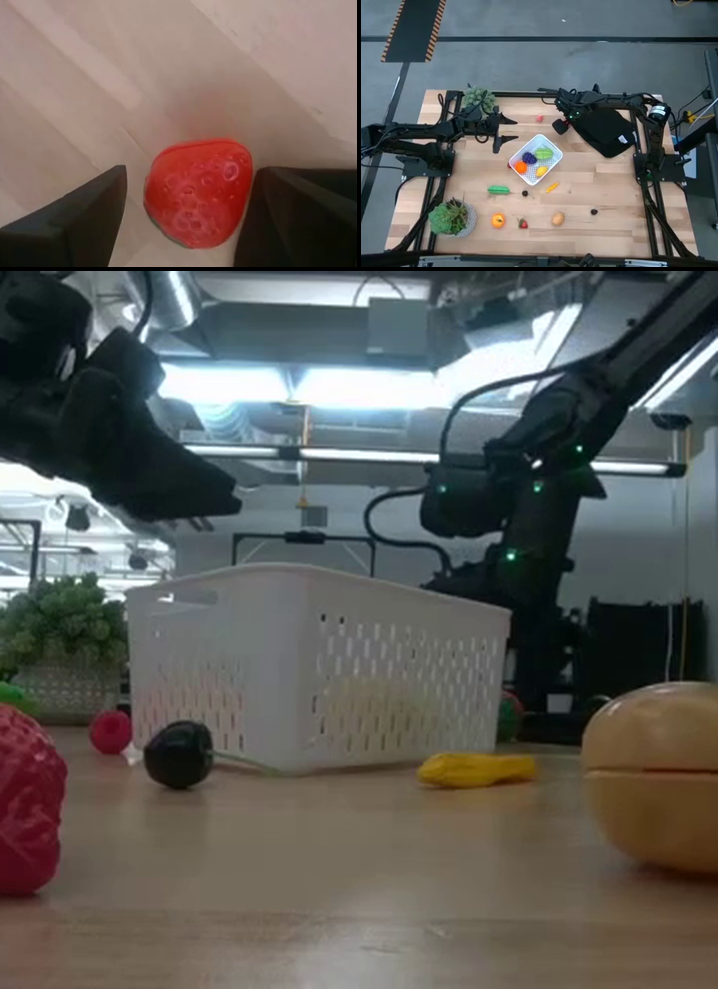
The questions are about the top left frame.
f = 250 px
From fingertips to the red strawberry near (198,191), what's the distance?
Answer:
14 mm
